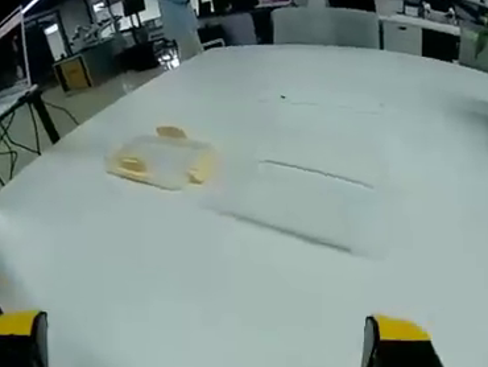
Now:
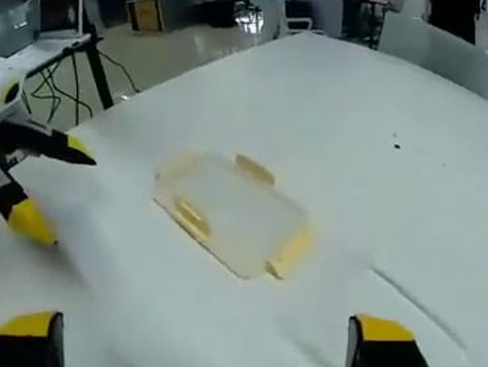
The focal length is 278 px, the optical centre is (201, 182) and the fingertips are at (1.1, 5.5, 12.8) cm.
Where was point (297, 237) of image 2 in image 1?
[206, 155]
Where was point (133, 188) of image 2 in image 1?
[90, 170]
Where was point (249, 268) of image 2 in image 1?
[177, 183]
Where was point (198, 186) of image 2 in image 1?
[134, 151]
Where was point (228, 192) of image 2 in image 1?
[156, 151]
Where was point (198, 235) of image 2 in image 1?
[139, 176]
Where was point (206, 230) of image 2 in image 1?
[143, 169]
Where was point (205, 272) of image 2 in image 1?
[147, 194]
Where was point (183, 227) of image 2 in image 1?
[128, 178]
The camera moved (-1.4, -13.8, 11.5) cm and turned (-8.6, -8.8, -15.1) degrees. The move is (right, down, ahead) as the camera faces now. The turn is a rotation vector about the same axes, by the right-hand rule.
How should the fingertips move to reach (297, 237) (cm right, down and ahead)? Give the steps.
Same point in image 1: (206, 155)
Lens distortion: small
With the camera's turn undone = (206, 155) rotated by (8.6, 8.8, 15.1) degrees = (262, 120)
Shift in y = 120 - 237 = -117 px
Pixels from centre = 120 - 182 = -62 px
Depth = (focal length * move down - pixels from centre * move ahead) / shift = (278 * (-13.8) - (-62) * 11.5) / (-117) = (-3836.4 - (-713)) / (-117) = -3123.4 / (-117) = 26.7 cm
Right of the camera: about 9.7 cm
Down from the camera: about 5.6 cm
From the fingertips = (right, down, depth) - fingertips = (9.7, 5.6, 26.7) - (1.1, 5.5, 12.8) = (8.6, 0.1, 13.9) cm
Between the fingers? no
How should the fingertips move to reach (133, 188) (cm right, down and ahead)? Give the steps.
Same point in image 1: (90, 170)
Lens distortion: small
With the camera's turn undone = (90, 170) rotated by (8.6, 8.8, 15.1) degrees = (147, 107)
Shift in y = 107 - 188 = -81 px
Pixels from centre = 107 - 182 = -75 px
Depth = (focal length * move down - pixels from centre * move ahead) / shift = (278 * (-13.8) - (-75) * 11.5) / (-81) = (-3836.4 - (-862.5)) / (-81) = -2973.9 / (-81) = 36.7 cm
Right of the camera: about -9.2 cm
Down from the camera: about 0.7 cm
From the fingertips = (right, down, depth) - fingertips = (-9.2, 0.7, 36.7) - (1.1, 5.5, 12.8) = (-10.3, -4.8, 23.9) cm
Between the fingers? no
